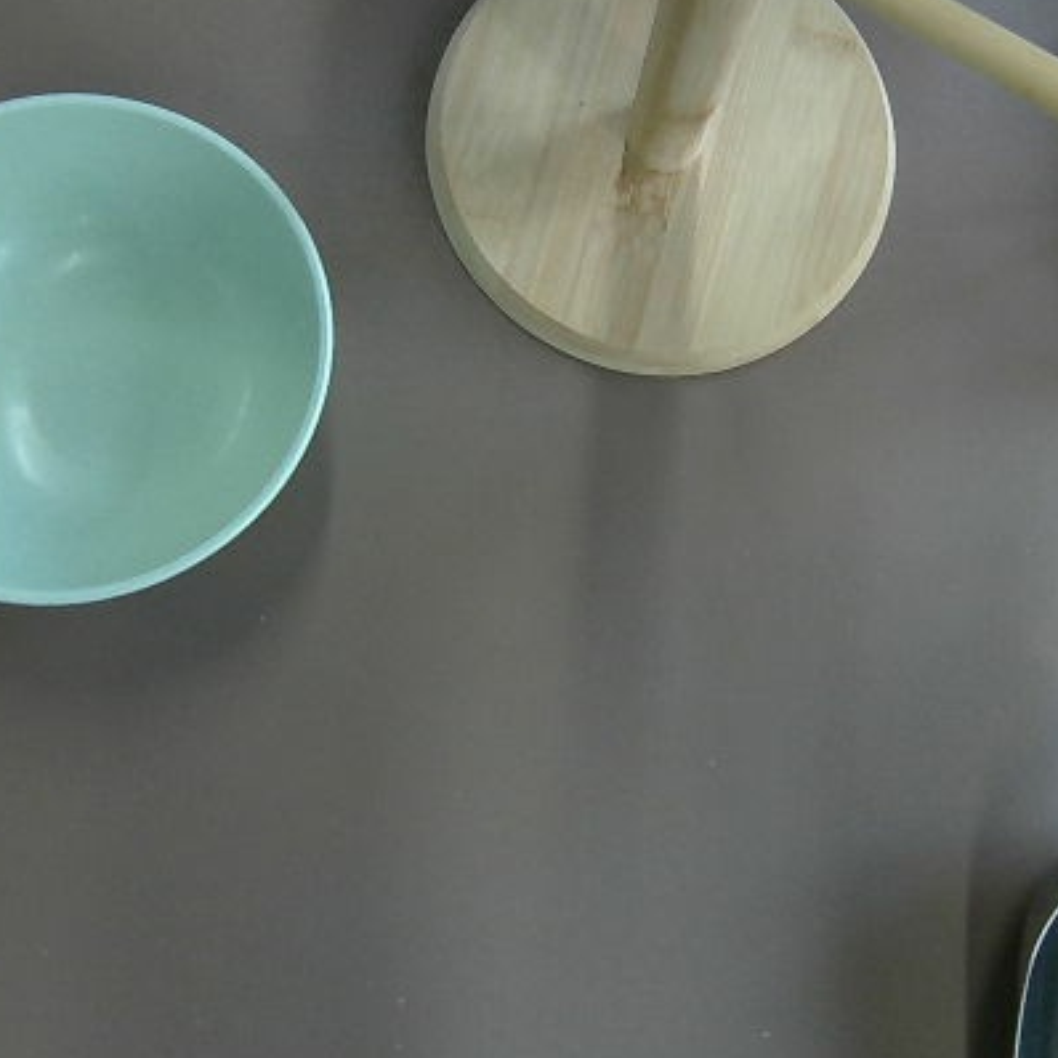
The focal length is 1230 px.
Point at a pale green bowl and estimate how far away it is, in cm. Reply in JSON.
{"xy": [65, 328], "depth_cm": 35.8}
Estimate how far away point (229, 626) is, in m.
0.361
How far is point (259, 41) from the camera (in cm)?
39.1
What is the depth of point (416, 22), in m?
0.397
